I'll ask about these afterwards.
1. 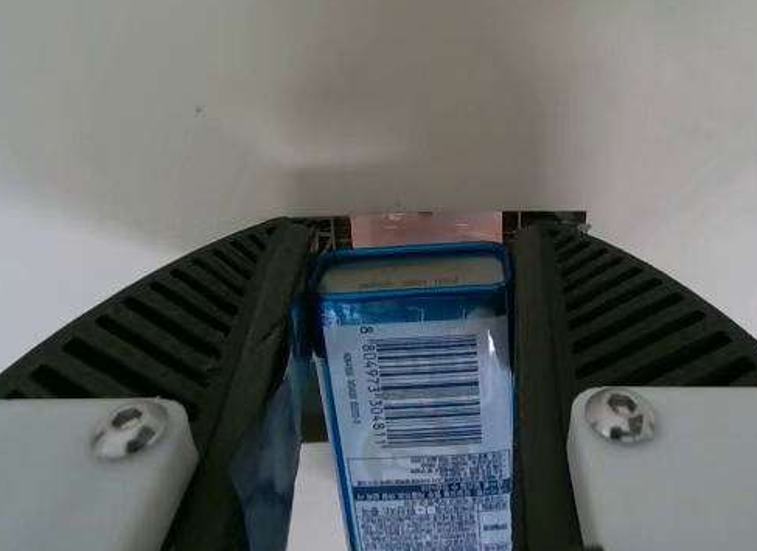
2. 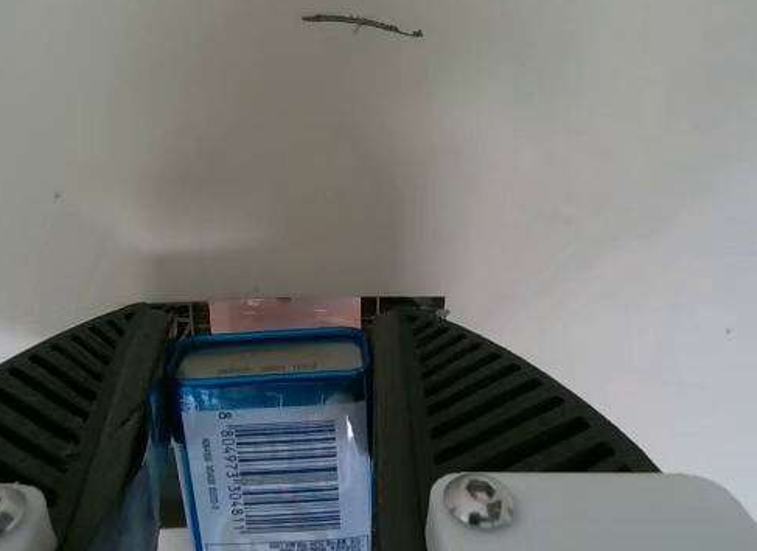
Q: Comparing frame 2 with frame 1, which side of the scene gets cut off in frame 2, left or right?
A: Left
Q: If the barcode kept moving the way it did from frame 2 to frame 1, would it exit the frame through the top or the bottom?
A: The top
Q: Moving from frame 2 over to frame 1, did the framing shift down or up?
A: Down
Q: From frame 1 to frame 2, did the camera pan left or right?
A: Right
